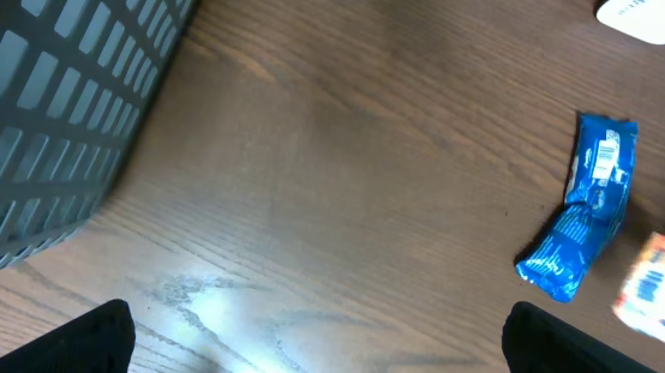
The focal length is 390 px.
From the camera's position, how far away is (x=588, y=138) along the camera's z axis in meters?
0.39

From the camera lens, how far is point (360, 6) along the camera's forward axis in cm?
37.6

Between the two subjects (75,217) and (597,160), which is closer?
(75,217)

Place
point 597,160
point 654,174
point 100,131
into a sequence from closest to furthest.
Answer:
point 100,131 < point 597,160 < point 654,174

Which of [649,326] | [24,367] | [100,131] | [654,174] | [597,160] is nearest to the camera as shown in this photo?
[24,367]

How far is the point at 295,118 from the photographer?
14.43 inches

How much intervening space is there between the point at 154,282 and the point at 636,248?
481 mm

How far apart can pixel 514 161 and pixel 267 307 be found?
281 millimetres

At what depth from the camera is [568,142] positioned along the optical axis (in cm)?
40.3

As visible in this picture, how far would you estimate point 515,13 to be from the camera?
0.40 m

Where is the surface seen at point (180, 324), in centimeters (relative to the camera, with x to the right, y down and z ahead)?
(-14.0, 12.7, 35.1)

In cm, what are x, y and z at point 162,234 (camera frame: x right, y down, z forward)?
(-15.6, 4.4, 34.9)

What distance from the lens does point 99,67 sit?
20.8cm

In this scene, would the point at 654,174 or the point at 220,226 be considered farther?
the point at 654,174

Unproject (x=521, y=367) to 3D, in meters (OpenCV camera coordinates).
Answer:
(0.042, 0.041, 0.089)

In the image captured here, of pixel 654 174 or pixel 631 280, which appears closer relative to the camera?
pixel 631 280

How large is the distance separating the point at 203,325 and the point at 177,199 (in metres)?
0.12

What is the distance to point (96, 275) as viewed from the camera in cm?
34.2

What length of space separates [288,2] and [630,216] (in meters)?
0.41

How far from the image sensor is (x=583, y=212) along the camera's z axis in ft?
1.25

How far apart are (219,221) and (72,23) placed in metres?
0.21

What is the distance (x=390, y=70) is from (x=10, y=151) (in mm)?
308

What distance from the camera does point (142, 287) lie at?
347 millimetres
